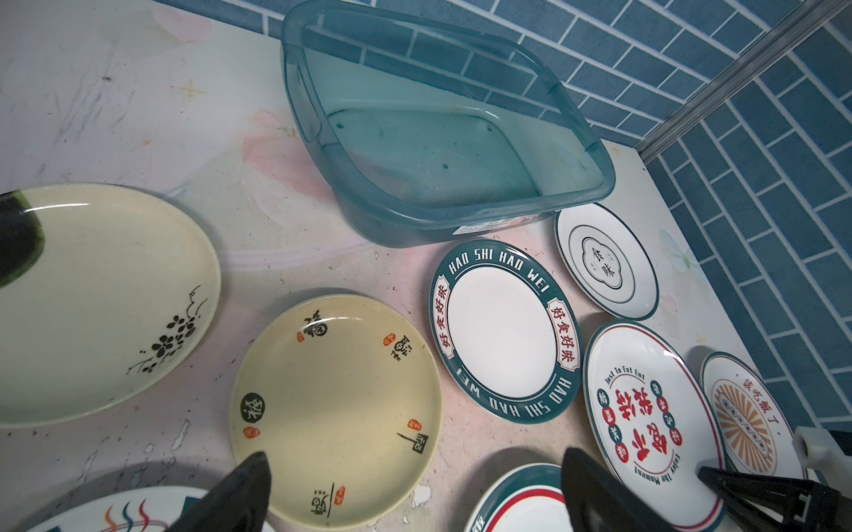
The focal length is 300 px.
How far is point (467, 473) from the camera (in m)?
0.246
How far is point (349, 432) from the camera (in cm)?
22.4
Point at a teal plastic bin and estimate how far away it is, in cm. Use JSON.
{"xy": [322, 138], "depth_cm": 21.6}
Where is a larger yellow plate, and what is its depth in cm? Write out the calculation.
Position in the image: (100, 299)
Endpoints: (110, 185), (110, 407)
Span in pixels = 407 - 185 = 222 px
True span ≈ 14.7 cm
Distance = focal length · true span / span in pixels = 300 · 14.7 / 222 = 19.9 cm
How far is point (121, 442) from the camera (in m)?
0.177
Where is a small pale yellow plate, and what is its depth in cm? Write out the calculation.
Position in the image: (337, 404)
Endpoints: (272, 321), (402, 501)
Span in pixels = √((402 - 272)² + (501 - 321)²) = 222 px
True span ≈ 15.2 cm
Distance = focal length · true span / span in pixels = 300 · 15.2 / 222 = 20.5 cm
